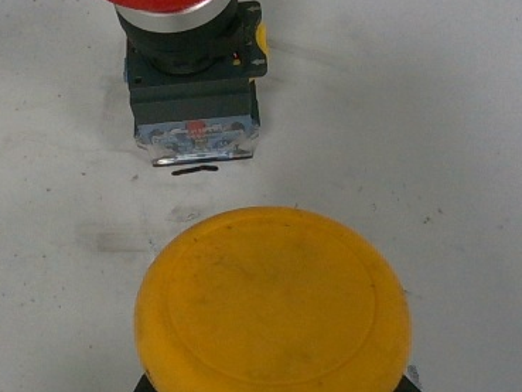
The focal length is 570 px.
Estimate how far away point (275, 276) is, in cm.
7.5
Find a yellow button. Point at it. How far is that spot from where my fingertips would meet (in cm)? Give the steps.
Where the fingertips would meet: at (238, 345), depth ≈ 10.0 cm
Yellow button: at (273, 324), depth ≈ 7.1 cm
Forward = object depth - fingertip depth = 7.1 - 10.0 = -2.9 cm
Right of the fingertips ≈ 0.2 cm
Down from the fingertips ≈ -0.9 cm
Distance = √(forward² + right² + down²) = √((-2.9)² + 0.2² + (-0.9)²) = 3.0 cm
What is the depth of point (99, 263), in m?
0.167
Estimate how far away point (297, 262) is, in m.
0.076
